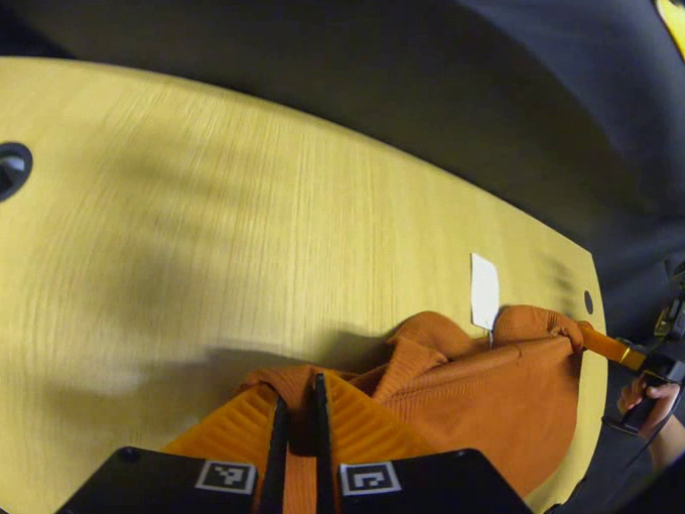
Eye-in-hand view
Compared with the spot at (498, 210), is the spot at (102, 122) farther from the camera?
Nope
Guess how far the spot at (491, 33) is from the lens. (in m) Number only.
0.164
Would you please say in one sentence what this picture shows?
The picture shows two grippers holding a rust-orange knitted garment on a light wooden tabletop.
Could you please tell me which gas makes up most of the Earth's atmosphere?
Nitrogen makes up most of the Earth's atmosphere.
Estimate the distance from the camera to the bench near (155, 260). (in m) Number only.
0.193
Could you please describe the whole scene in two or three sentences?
A rust-orange ribbed knitted garment with a white tag lies on a light wood-grain tabletop, against a dark background. In the foreground, a gripper with orange ribbed fingers and black-and-white square markers is holding part of the fabric. On the right, a person's hand holds another gripper device that is pinching the far end of the garment.
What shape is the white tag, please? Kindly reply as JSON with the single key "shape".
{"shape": "rectangular"}
